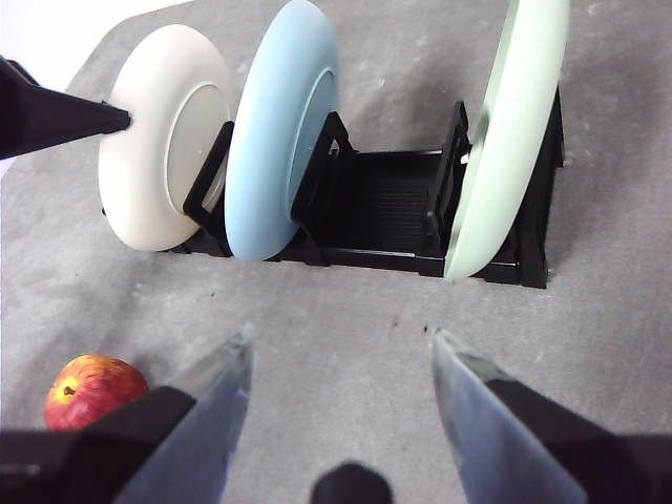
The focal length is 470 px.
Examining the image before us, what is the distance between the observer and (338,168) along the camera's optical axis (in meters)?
0.44

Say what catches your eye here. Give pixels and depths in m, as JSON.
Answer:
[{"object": "apple", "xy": [91, 390], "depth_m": 0.378}]

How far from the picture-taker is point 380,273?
39.5cm

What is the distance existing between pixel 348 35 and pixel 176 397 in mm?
581

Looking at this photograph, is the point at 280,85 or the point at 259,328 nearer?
the point at 280,85

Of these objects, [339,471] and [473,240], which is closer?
[473,240]

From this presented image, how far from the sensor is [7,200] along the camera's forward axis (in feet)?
2.44

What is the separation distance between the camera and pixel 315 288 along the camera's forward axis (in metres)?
0.41

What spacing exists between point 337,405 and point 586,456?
30.1 centimetres

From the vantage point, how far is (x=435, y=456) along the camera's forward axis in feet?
1.01

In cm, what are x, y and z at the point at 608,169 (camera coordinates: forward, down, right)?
(35.6, -6.1, 19.8)

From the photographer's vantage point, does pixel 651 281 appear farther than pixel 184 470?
Yes

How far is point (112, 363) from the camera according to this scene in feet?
1.32

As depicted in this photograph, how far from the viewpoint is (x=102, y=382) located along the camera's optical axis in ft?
1.26

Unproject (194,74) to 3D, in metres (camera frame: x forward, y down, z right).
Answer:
(0.382, -0.142, -0.120)

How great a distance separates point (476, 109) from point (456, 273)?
0.23 m

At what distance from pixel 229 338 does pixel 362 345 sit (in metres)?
0.13

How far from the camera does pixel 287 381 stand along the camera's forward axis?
37.8 centimetres
